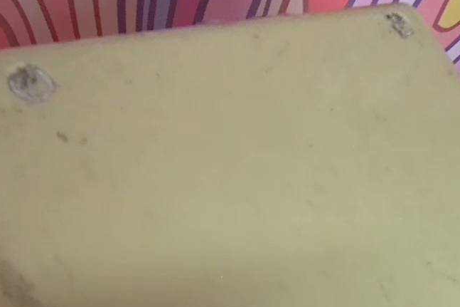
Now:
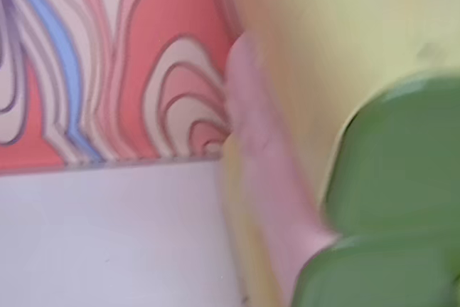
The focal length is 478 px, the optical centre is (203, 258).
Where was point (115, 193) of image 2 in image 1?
out of view
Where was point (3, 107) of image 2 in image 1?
out of view
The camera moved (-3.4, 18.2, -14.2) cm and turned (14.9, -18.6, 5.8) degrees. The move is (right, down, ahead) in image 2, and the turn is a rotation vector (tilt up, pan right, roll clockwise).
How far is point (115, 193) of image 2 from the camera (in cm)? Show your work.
Same point in image 1: out of view, so can't triangulate
Depth by eye ~ 44.7 cm
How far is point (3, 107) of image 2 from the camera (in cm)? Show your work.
Same point in image 1: out of view, so can't triangulate
Depth by eye ~ 45.6 cm
